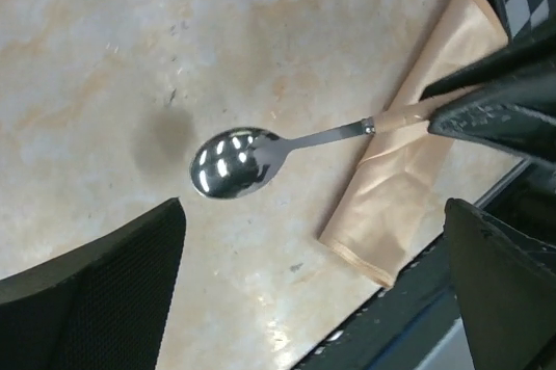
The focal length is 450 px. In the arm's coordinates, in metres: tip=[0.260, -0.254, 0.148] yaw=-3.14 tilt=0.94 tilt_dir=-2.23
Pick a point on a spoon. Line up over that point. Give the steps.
Spoon: at (238, 160)
Where the gripper would land: (187, 164)
Offset right in the picture ≈ 0.018 m
Offset up in the picture ≈ 0.003 m
Picture right, in the arm's axes = (cos(yaw), sin(yaw)) = (cos(-3.14), sin(-3.14)) = (-1.000, -0.002)
Picture up, in the arm's axes = (-sin(yaw), cos(yaw)) = (0.002, -1.000)
Move = offset right · picture right + offset up · picture up = 0.018 · (-1.000, -0.002) + 0.003 · (0.002, -1.000) = (-0.018, -0.003) m
Target = tip + move = (0.260, -0.254) + (-0.018, -0.003) = (0.242, -0.257) m
Distance to move = √((-0.018)² + (-0.003)²) = 0.018 m
Lined up before the move (within 0.02 m)? 0.018 < 0.02, so yes
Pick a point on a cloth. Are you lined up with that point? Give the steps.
Cloth: at (376, 217)
Where the gripper would land: (187, 164)
Offset right in the picture ≈ 0.163 m
Offset up in the picture ≈ -0.066 m
Picture right, in the arm's axes = (cos(yaw), sin(yaw)) = (cos(-3.14), sin(-3.14)) = (-1.000, -0.002)
Picture up, in the arm's axes = (-sin(yaw), cos(yaw)) = (0.002, -1.000)
Move = offset right · picture right + offset up · picture up = 0.163 · (-1.000, -0.002) + (-0.066) · (0.002, -1.000) = (-0.163, 0.066) m
Target = tip + move = (0.260, -0.254) + (-0.163, 0.066) = (0.097, -0.188) m
Distance to move = √((-0.163)² + 0.066²) = 0.176 m
Lined up (within 0.02 m)? 0.176 ≥ 0.02, so no
